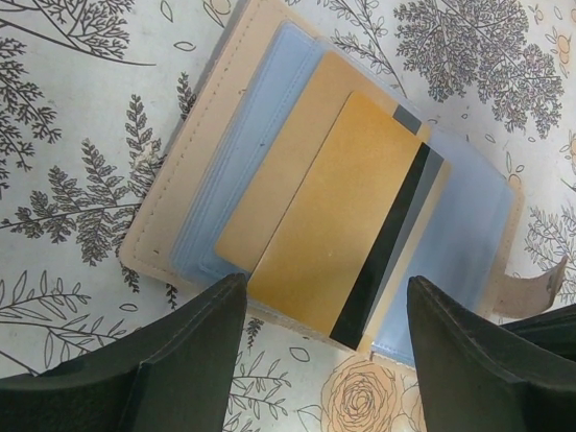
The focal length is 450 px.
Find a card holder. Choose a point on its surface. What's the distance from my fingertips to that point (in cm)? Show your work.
Where the fingertips would meet: pixel (327, 284), depth ~ 14.9 cm
Card holder: pixel (296, 50), depth ~ 16.3 cm
Ahead = object depth - fingertip depth = 16.3 - 14.9 = 1.4 cm
Right of the fingertips ~ -1.1 cm
Down from the fingertips ~ -8.3 cm
Distance = sqrt(ahead**2 + right**2 + down**2) = sqrt(1.4**2 + (-1.1)**2 + (-8.3)**2) = 8.5 cm
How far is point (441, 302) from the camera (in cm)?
11.4
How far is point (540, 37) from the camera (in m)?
0.248
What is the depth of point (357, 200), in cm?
16.8
